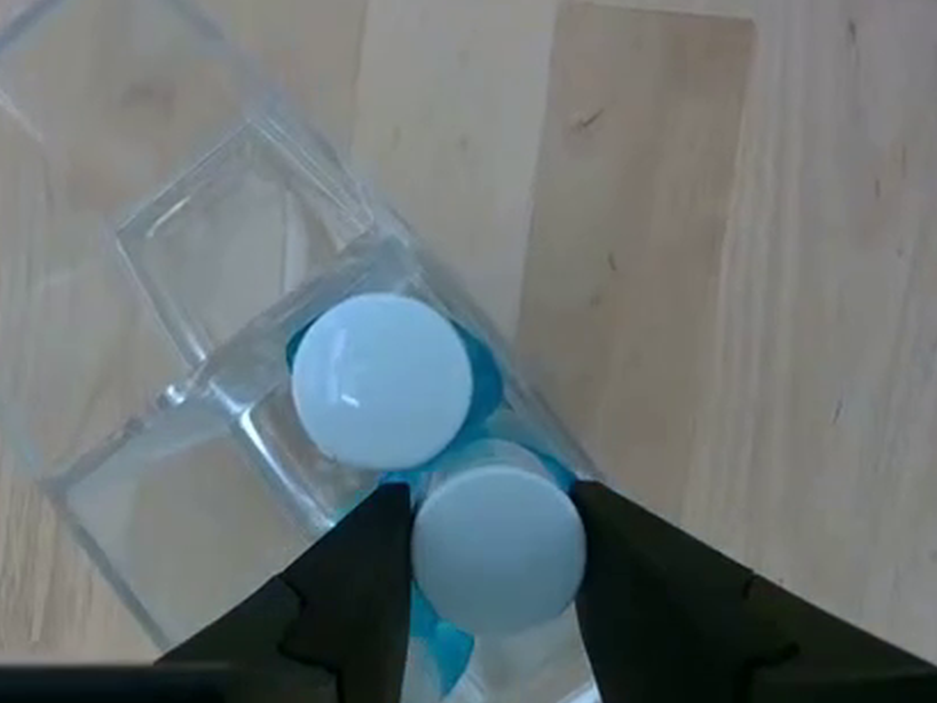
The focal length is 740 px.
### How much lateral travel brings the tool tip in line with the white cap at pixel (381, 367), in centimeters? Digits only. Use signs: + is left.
1.5

